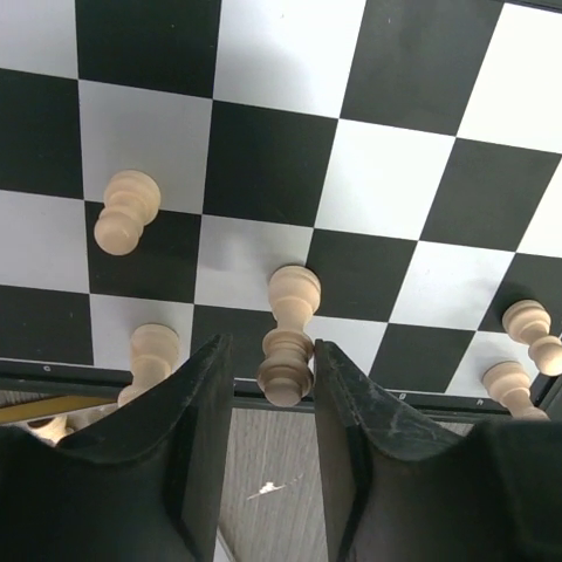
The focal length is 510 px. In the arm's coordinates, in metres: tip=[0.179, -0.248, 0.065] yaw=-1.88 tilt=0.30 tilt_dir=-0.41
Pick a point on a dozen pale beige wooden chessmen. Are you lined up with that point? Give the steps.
Dozen pale beige wooden chessmen: pixel (285, 377)
Where the gripper would land: (269, 344)
Error right in the image ~ 0.004 m
Error up in the image ~ 0.001 m
Image right, in the arm's axes = (cos(yaw), sin(yaw)) = (cos(-1.88), sin(-1.88)) = (-0.304, -0.953)
Image up, in the arm's axes = (-sin(yaw), cos(yaw)) = (0.953, -0.304)
Move = error right * image right + error up * image up = 0.004 * (-0.304, -0.953) + 0.001 * (0.953, -0.304) = (0.000, -0.004) m
Target = tip + move = (0.179, -0.248) + (0.000, -0.004) = (0.179, -0.252) m
Length of the move = sqrt(0.000**2 + (-0.004)**2) = 0.004 m
Lined up (within 0.02 m)? 0.004 < 0.02, so yes
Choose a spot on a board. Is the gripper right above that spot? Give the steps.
Board: pixel (436, 149)
Where the gripper would land: (269, 344)
Error right in the image ~ 0.051 m
Error up in the image ~ 0.049 m
Image right, in the arm's axes = (cos(yaw), sin(yaw)) = (cos(-1.88), sin(-1.88)) = (-0.304, -0.953)
Image up, in the arm's axes = (-sin(yaw), cos(yaw)) = (0.953, -0.304)
Move = error right * image right + error up * image up = 0.051 * (-0.304, -0.953) + 0.049 * (0.953, -0.304) = (0.031, -0.063) m
Target = tip + move = (0.179, -0.248) + (0.031, -0.063) = (0.210, -0.311) m
Length of the move = sqrt(0.031**2 + (-0.063)**2) = 0.070 m
Lined up (within 0.02 m)? 0.070 >= 0.02, so no
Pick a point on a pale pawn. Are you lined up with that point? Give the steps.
Pale pawn: pixel (526, 316)
Where the gripper would land: (269, 344)
Error right in the image ~ 0.093 m
Error up in the image ~ -0.011 m (as if seen from straight overhead; perspective puts the point's pixel above the landing spot)
Image right, in the arm's axes = (cos(yaw), sin(yaw)) = (cos(-1.88), sin(-1.88)) = (-0.304, -0.953)
Image up, in the arm's axes = (-sin(yaw), cos(yaw)) = (0.953, -0.304)
Move = error right * image right + error up * image up = 0.093 * (-0.304, -0.953) + (-0.011) * (0.953, -0.304) = (-0.039, -0.085) m
Target = tip + move = (0.179, -0.248) + (-0.039, -0.085) = (0.140, -0.333) m
Length of the move = sqrt((-0.039)**2 + (-0.085)**2) = 0.094 m
Lined up (within 0.02 m)? 0.094 >= 0.02, so no
